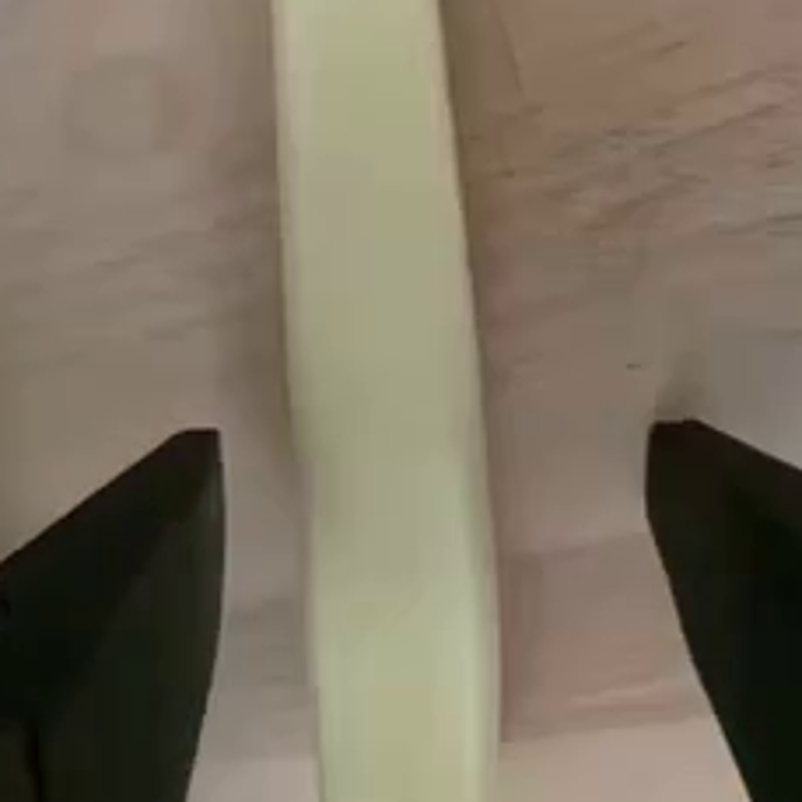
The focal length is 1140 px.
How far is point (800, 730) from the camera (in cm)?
8.0
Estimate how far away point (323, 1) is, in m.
0.091
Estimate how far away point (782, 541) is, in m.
0.081
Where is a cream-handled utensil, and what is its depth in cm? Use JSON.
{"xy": [372, 253], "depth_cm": 9.8}
